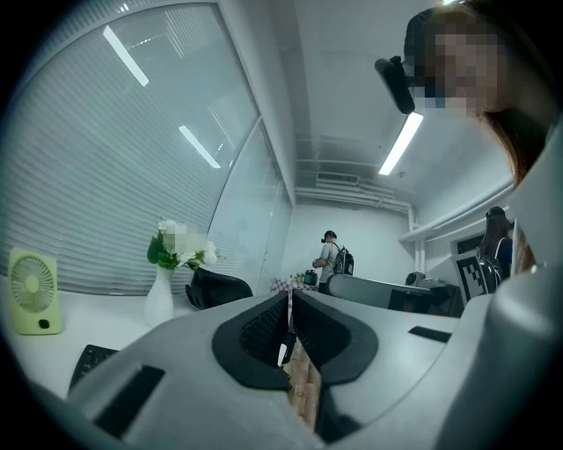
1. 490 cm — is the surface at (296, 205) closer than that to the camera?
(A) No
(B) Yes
(B)
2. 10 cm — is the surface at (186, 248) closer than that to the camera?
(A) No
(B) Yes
(A)
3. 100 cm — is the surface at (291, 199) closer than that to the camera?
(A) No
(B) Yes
(A)
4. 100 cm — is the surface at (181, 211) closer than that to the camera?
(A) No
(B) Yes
(B)
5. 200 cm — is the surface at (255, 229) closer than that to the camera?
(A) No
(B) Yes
(B)
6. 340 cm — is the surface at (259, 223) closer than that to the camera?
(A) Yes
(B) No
(A)
